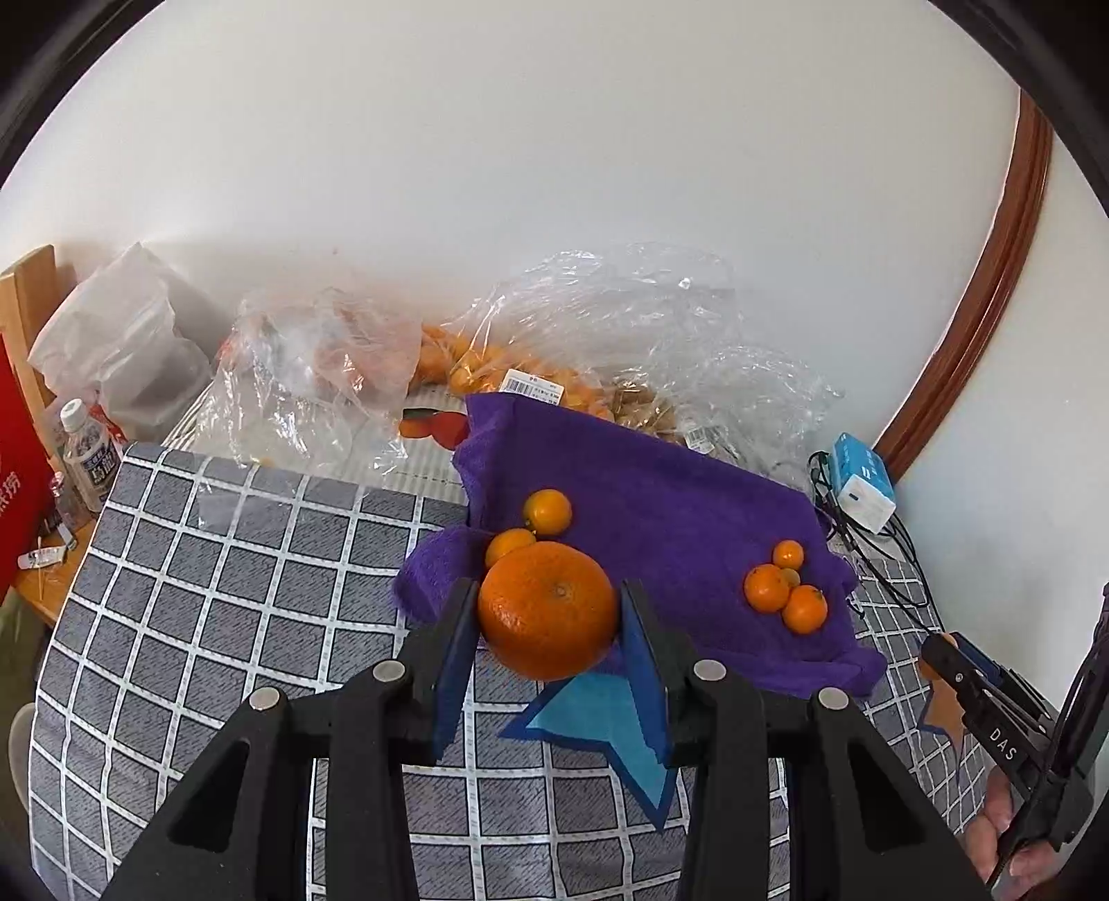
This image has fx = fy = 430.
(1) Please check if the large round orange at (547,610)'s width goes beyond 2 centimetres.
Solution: yes
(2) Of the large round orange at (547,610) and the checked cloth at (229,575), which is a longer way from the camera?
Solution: the checked cloth
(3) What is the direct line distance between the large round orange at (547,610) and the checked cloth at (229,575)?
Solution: 22.5 centimetres
